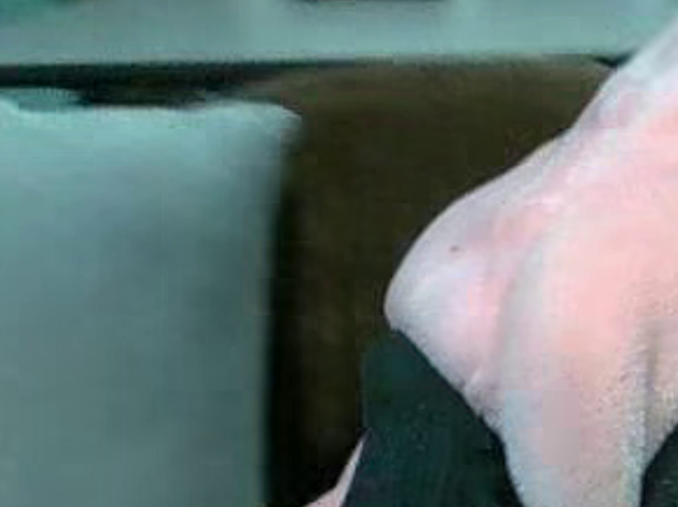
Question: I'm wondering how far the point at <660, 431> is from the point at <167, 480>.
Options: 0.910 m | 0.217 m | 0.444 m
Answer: 0.444 m

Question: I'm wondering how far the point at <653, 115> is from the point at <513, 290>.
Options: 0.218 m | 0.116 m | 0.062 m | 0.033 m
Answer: 0.033 m

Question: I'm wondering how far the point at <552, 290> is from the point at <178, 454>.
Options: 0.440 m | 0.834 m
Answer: 0.440 m

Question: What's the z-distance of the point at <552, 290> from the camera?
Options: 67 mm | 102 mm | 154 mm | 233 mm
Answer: 67 mm

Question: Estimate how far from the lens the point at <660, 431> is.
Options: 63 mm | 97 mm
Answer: 63 mm

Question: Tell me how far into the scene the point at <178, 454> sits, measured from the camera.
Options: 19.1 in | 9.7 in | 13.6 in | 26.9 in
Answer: 19.1 in

